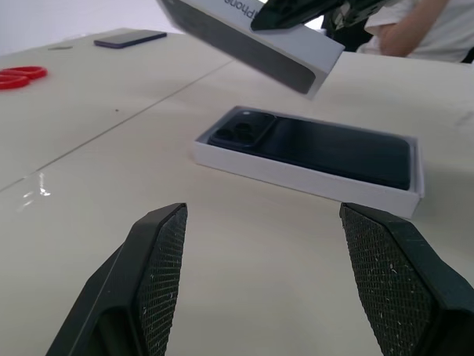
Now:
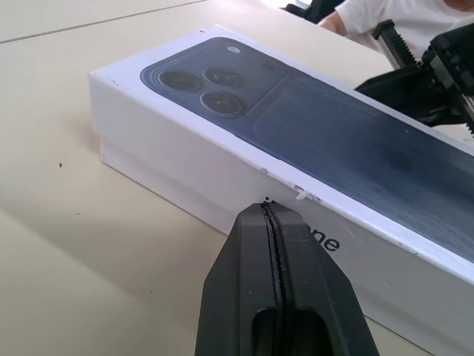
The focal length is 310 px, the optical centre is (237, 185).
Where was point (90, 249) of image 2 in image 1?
[203, 200]
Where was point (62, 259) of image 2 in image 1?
[191, 205]
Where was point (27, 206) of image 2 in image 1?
[169, 187]
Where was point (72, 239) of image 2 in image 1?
[193, 197]
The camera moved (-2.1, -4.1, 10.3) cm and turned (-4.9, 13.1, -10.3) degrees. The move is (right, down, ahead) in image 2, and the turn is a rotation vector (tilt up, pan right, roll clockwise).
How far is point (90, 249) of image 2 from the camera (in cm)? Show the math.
Match in image 1: (203, 200)
Lens distortion: small
Without the rotation = (203, 200) rotated by (4.9, -13.1, 10.3) degrees = (129, 160)
Parallax in y = 160 - 249 = -89 px
Pixels from centre = 160 - 185 = -25 px
Depth = (focal length * move down - pixels from centre * move ahead) / parallax = (310 * (-4.1) - (-25) * 10.3) / (-89) = (-1271 - (-257.5)) / (-89) = -1013.5 / (-89) = 11.4 cm
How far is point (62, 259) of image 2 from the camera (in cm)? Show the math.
Match in image 1: (191, 205)
Lens distortion: small
Without the rotation = (191, 205) rotated by (4.9, -13.1, 10.3) degrees = (114, 163)
Parallax in y = 163 - 259 = -96 px
Pixels from centre = 163 - 185 = -22 px
Depth = (focal length * move down - pixels from centre * move ahead) / parallax = (310 * (-4.1) - (-22) * 10.3) / (-96) = (-1271 - (-226.6)) / (-96) = -1044.4 / (-96) = 10.9 cm
